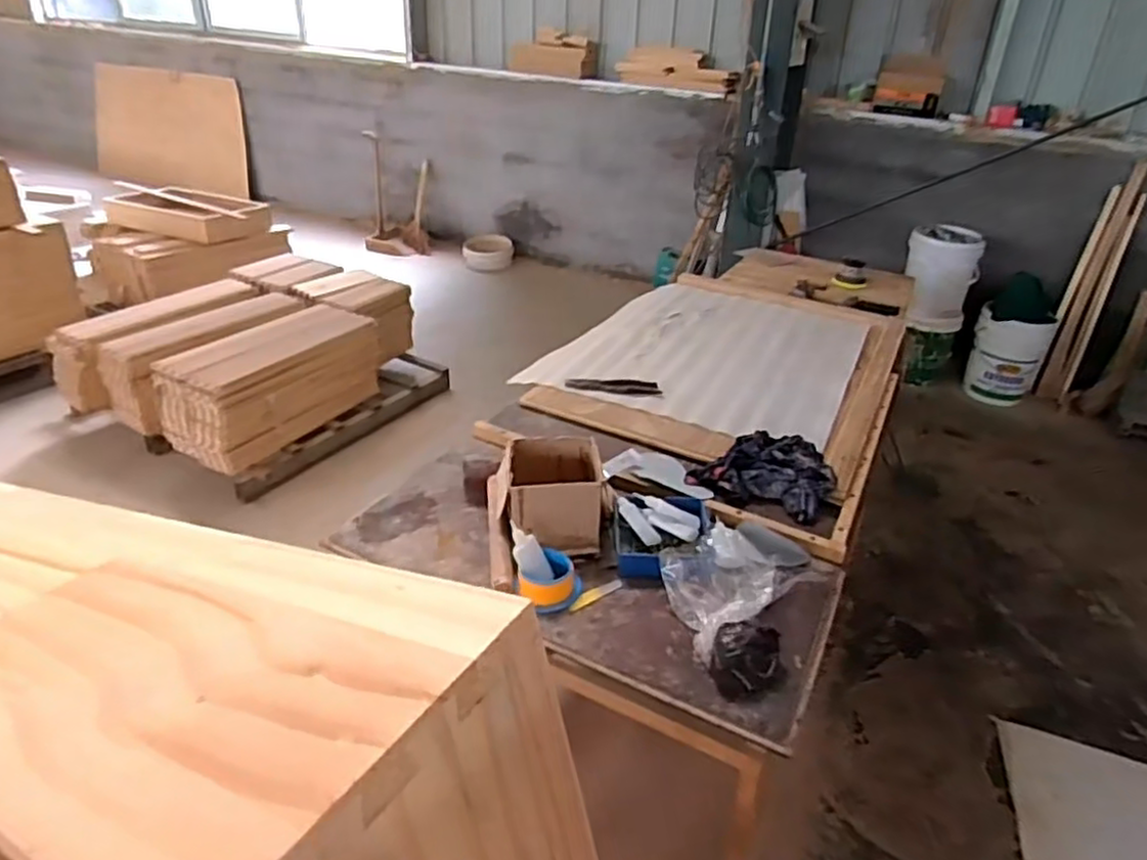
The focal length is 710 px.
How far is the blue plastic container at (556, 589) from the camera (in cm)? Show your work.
Edge pixels: (573, 563), (535, 611)
Physical size ≈ 8.4 cm
Apparent size = sqrt((573 - 535)^2 + (611 - 563)^2) = 61 px
Depth = focal length * physical size / apparent size = 710 * 8.4 / 61 = 97.8 cm
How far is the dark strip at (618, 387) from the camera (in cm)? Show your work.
Edge pixels: (564, 383), (660, 389)
Physical size ≈ 20.1 cm
Apparent size = sqrt((660 - 564)^2 + (389 - 383)^2) = 96 px
Depth = focal length * physical size / apparent size = 710 * 20.1 / 96 = 148.7 cm
